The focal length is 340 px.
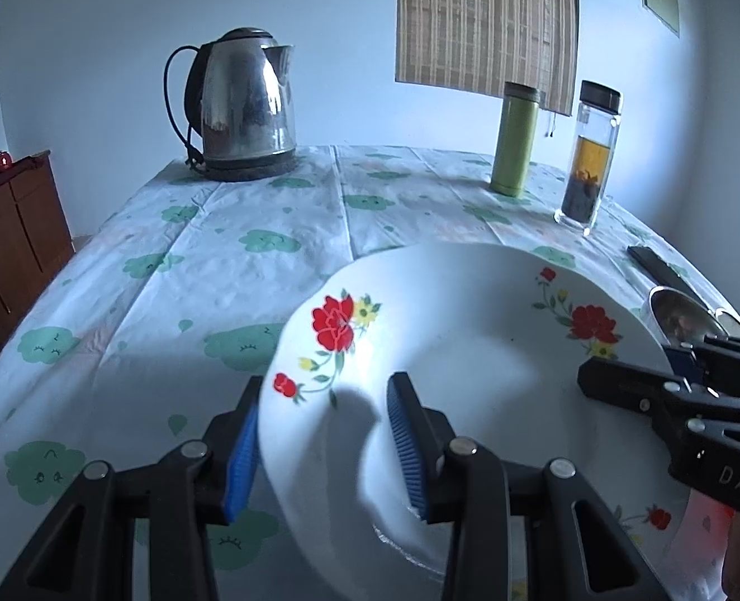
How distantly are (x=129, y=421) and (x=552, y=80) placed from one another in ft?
7.680

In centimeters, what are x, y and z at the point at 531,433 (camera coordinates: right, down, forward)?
(7.2, 5.8, 13.1)

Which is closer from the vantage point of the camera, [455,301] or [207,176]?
[455,301]

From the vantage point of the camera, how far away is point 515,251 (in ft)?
0.554

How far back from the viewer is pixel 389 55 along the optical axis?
1.412 meters

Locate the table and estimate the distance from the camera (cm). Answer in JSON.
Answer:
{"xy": [228, 261], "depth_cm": 28.9}

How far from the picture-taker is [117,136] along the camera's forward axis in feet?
4.492

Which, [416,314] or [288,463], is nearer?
[288,463]

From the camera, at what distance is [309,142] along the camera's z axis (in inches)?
64.61

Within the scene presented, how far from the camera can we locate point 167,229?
336mm

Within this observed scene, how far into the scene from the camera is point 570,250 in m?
0.372

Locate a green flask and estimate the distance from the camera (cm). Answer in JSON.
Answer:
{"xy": [516, 138], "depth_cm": 45.9}

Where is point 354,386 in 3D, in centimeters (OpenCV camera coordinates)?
(-0.6, 3.3, 12.8)

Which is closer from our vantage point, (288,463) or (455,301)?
(288,463)

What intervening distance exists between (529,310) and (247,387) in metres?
0.138

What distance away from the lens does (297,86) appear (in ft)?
4.738

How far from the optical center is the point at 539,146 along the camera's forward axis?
179.3cm

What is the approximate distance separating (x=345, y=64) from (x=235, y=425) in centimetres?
179.8

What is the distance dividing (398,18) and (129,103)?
150.8 cm

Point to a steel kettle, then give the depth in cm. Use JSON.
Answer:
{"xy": [245, 105], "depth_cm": 42.8}
